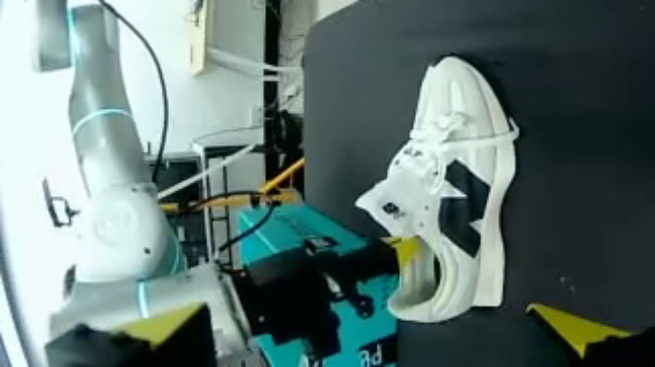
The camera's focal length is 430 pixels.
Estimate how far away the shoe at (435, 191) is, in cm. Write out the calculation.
Physical size ≈ 28.0 cm
Opposite edges: (423, 321), (448, 57)
Size in pixels = √((448 − 423)² + (321 − 57)²) = 265 px
Distance = focal length × physical size ÷ size in pixels = 430 × 28.0 ÷ 265 = 45.4 cm
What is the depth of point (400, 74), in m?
0.603
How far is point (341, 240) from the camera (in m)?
0.712
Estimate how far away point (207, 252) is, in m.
2.875
